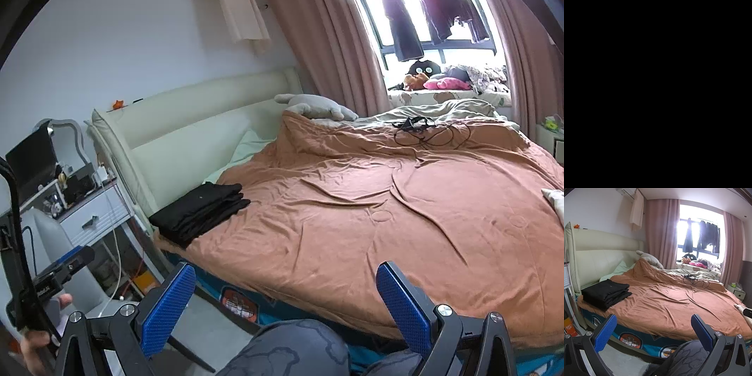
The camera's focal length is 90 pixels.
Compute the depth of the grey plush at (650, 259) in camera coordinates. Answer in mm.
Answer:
1444 millimetres
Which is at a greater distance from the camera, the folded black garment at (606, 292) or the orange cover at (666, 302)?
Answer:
the orange cover
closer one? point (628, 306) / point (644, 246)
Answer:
point (628, 306)
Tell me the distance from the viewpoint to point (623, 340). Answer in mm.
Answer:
457 millimetres
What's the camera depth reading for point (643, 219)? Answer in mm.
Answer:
1832 millimetres
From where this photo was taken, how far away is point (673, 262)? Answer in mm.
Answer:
1981 millimetres
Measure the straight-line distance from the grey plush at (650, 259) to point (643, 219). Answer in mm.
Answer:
1296 millimetres
